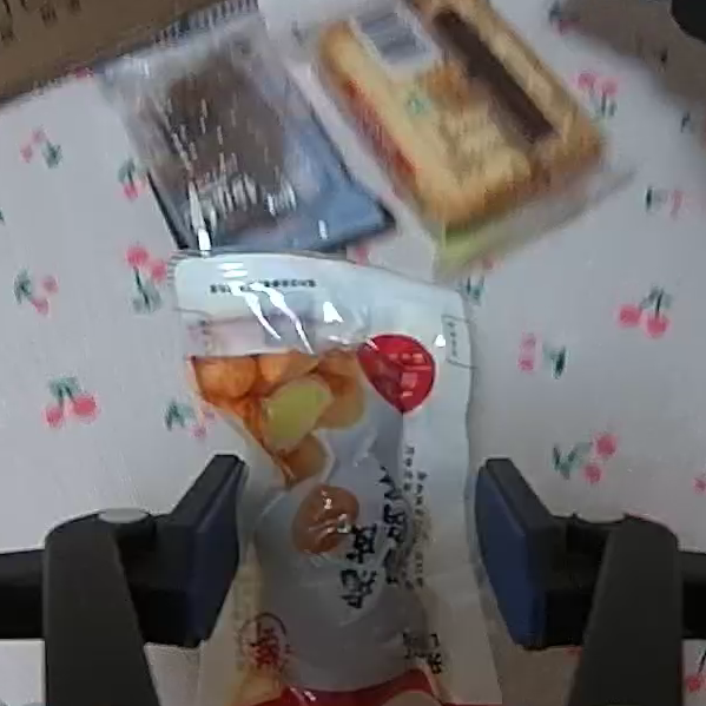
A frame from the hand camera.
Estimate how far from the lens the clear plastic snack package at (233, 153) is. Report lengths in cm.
23.2 centimetres.

